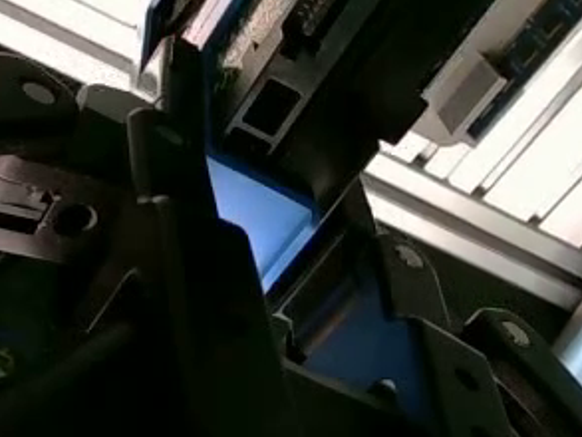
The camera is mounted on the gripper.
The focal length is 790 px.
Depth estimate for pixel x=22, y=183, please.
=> approximately 10.2 centimetres
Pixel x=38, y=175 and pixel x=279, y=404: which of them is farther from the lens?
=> pixel x=38, y=175
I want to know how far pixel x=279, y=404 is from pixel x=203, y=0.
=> approximately 11.6 centimetres
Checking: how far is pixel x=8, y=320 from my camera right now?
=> approximately 147.2 centimetres
